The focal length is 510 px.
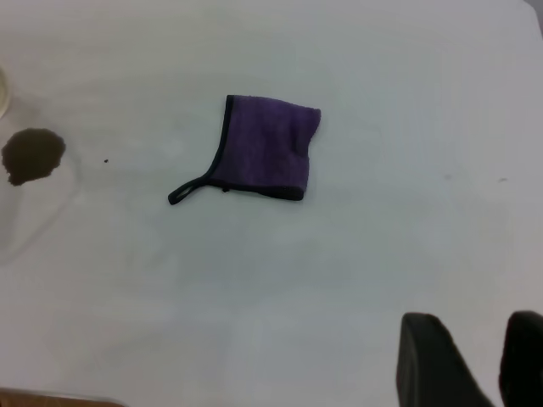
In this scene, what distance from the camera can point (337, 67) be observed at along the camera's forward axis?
659mm

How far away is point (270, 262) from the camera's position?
1.711 feet

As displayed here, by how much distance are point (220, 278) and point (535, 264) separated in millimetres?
317

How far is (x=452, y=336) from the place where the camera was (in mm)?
486

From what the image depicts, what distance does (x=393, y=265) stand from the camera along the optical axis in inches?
20.53

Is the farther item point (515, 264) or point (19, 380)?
point (515, 264)

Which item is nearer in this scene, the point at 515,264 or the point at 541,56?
the point at 515,264

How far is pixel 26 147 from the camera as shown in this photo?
592mm

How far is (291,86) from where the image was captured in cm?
64.3

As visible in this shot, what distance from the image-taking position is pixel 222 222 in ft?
1.79

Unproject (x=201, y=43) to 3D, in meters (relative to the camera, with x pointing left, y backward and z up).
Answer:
(0.086, -0.678, 0.215)

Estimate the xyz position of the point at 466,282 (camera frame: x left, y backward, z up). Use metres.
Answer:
(-0.196, -0.513, -0.074)

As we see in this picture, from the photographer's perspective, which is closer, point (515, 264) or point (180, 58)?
point (515, 264)

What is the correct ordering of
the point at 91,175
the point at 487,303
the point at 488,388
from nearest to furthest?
the point at 488,388, the point at 487,303, the point at 91,175

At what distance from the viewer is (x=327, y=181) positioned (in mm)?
572

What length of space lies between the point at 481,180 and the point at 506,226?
60 millimetres

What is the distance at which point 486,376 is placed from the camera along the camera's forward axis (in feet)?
1.53

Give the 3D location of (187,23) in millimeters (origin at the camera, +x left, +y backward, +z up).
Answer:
(106, -697, 248)

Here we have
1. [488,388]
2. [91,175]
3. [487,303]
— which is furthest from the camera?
[91,175]

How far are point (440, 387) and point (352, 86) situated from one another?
58.6cm

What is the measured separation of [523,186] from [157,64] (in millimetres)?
458

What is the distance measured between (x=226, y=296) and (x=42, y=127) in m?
0.30

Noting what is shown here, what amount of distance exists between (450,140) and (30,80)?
51.2 centimetres
